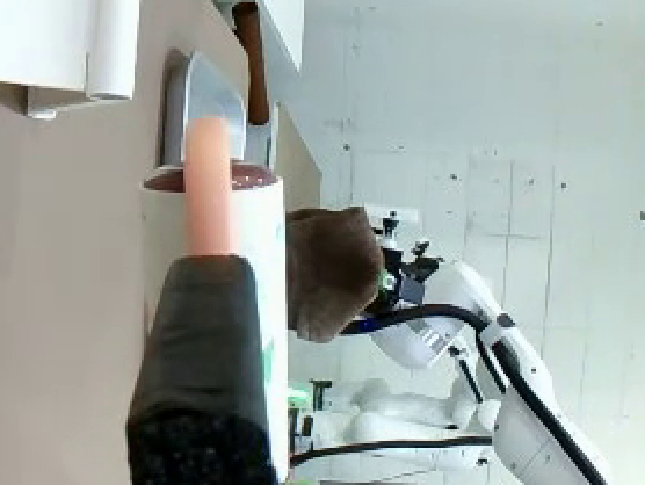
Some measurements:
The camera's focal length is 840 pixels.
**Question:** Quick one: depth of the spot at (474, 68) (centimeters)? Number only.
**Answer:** 409.6

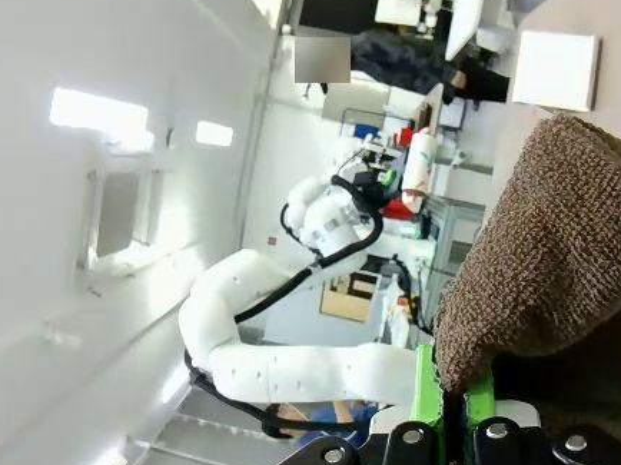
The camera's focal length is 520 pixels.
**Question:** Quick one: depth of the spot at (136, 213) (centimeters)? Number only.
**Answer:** 340.0

